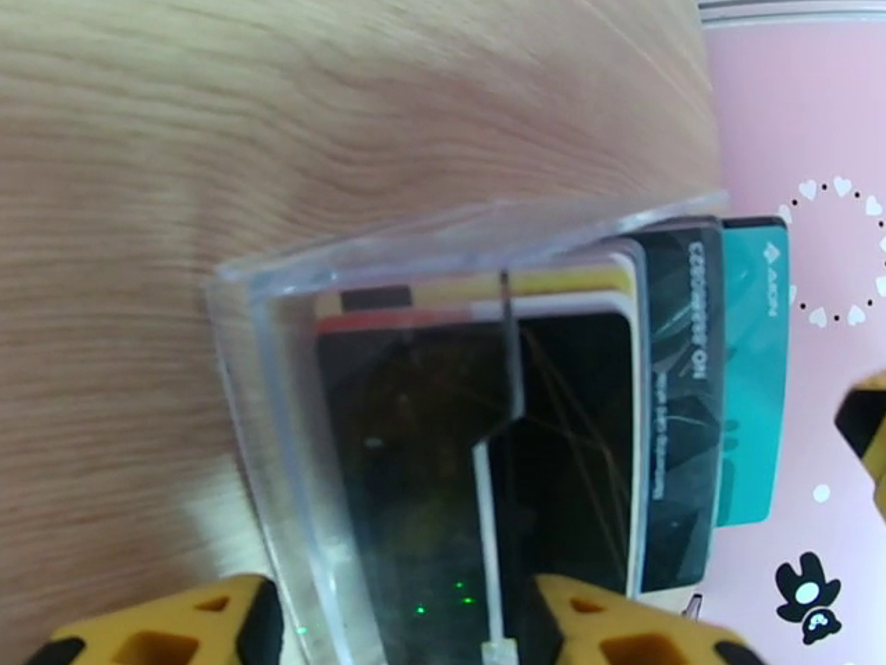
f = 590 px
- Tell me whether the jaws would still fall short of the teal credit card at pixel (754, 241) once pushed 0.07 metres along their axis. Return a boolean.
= False
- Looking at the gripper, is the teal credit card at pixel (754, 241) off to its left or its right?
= right
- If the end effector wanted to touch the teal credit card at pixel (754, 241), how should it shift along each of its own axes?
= 0.083 metres right / 0.046 metres up / 0.052 metres forward
